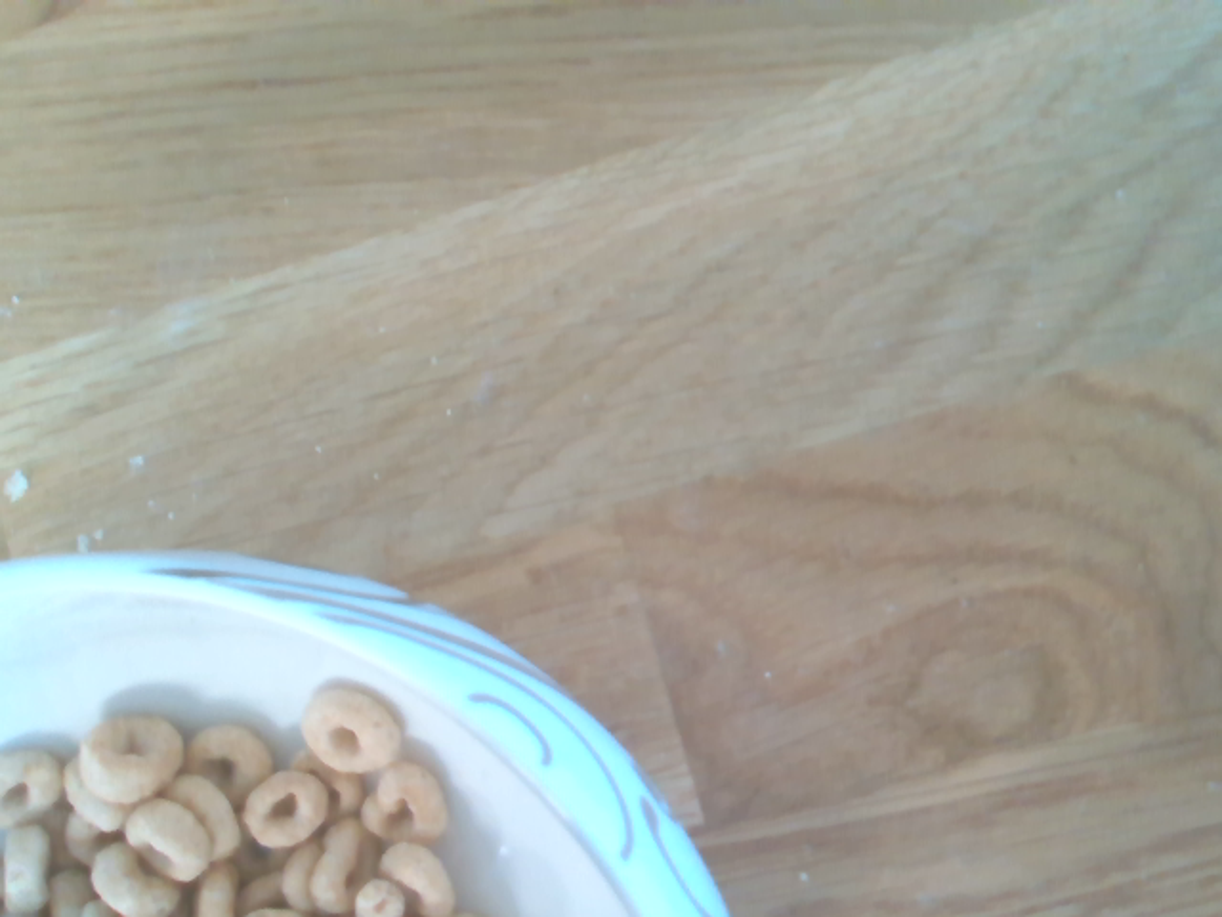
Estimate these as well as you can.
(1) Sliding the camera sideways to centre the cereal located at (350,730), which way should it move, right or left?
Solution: left
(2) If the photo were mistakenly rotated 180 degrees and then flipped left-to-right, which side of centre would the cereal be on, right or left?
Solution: left
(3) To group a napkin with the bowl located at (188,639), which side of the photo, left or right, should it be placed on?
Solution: left
